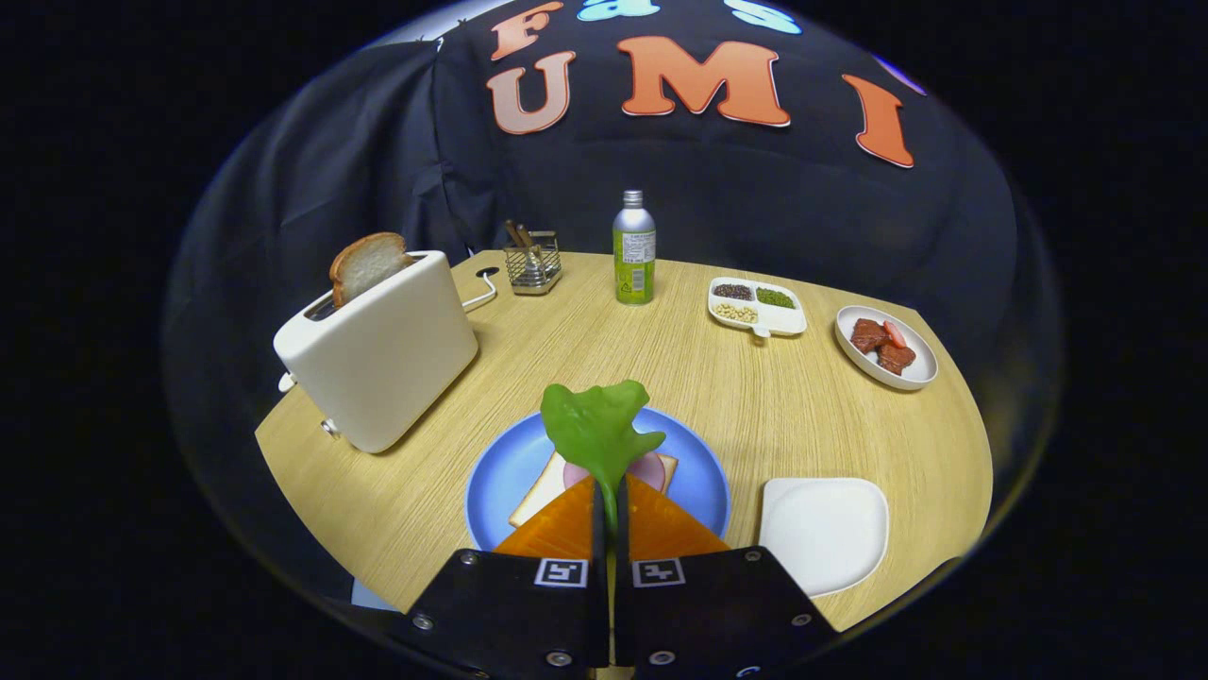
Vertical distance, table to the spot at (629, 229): 14.1 cm
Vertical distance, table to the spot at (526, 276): 4.0 cm
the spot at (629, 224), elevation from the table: 14.8 cm
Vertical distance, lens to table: 25.4 cm
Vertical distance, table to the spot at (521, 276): 3.7 cm
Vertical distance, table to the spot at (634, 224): 14.9 cm
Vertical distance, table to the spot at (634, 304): 0.0 cm
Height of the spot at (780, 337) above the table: 0.0 cm
